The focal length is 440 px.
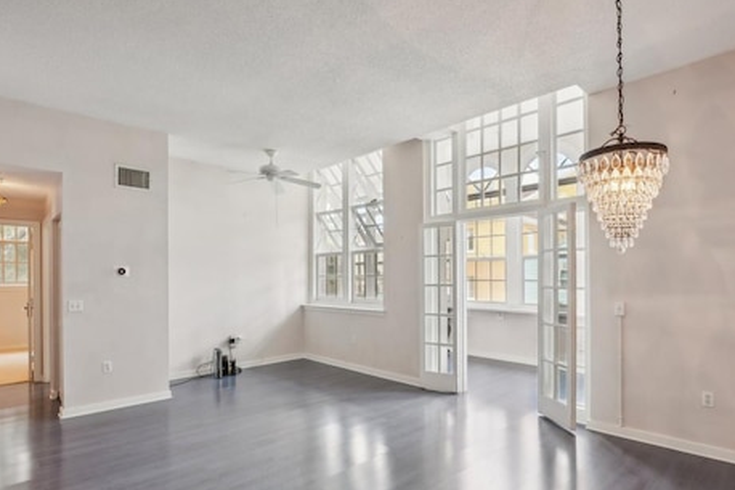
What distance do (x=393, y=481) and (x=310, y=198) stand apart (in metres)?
5.72

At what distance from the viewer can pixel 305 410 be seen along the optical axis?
186 inches

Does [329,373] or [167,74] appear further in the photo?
[329,373]

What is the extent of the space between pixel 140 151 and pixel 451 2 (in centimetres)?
400

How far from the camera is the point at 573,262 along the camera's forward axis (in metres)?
3.90

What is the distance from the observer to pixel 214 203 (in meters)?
6.94

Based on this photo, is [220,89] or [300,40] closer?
[300,40]

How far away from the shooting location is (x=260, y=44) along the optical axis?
132 inches

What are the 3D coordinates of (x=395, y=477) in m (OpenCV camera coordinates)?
(0.21, 1.68, 3.06)

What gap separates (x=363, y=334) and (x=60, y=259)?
3836 mm

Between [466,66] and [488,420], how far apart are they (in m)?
3.30

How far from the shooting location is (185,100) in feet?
14.5

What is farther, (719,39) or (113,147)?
(113,147)

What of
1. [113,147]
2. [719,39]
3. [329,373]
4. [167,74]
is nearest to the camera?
[719,39]

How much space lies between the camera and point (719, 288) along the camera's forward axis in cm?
320

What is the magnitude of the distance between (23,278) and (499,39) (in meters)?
10.0

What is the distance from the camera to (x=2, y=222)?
20.0ft

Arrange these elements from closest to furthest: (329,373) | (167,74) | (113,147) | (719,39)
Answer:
(719,39), (167,74), (113,147), (329,373)

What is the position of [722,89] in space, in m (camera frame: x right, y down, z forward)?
(2.75, -1.20, 3.27)

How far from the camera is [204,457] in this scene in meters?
3.55

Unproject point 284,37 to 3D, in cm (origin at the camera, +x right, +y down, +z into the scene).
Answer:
(-57, -146, 325)

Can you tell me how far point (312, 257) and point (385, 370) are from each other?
2.66m

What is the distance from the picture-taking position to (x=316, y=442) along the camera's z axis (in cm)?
378
